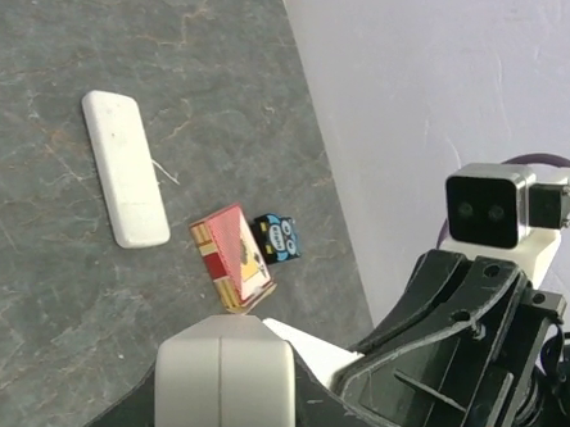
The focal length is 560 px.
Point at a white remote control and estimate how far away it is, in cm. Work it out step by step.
Pixel: (111, 109)
Opposite edges: (106, 92), (145, 246)
Apparent size = sqrt((145 - 106)**2 + (246 - 92)**2) = 159 px
Physical size ~ 13.3 cm
Distance from the camera = focal length * physical size / apparent size = 560 * 13.3 / 159 = 46.8 cm
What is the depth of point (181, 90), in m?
0.574
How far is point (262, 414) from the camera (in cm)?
8.6
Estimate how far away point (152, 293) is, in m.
0.475
